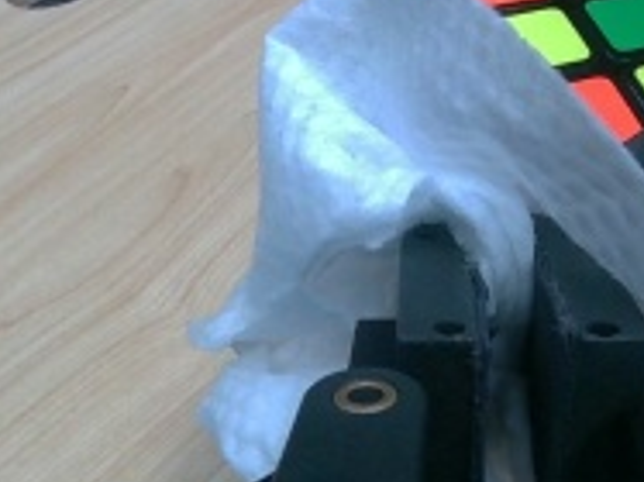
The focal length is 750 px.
**Question:** Which is closer to the camera if you compare the spot at pixel (25, 25) and the spot at pixel (63, 469)?
**Answer:** the spot at pixel (63, 469)

**Question:** Which is closer to the camera if you compare the spot at pixel (504, 463) and the spot at pixel (118, 1)?
**Answer:** the spot at pixel (504, 463)

**Question:** Which is closer to the camera if you compare the spot at pixel (94, 249) and the spot at pixel (625, 43)?
**Answer:** the spot at pixel (625, 43)

**Question:** depth from camera for the spot at pixel (521, 463)
(in metres)
**Answer:** 0.088 metres

**Question:** Give me the direct distance from the spot at pixel (25, 25) to the spot at pixel (118, 1). (in metres)
**Answer:** 0.044 metres

**Question:** Between the spot at pixel (625, 43) and the spot at pixel (63, 469), what's the distance? (in metres)
**Answer:** 0.182 metres

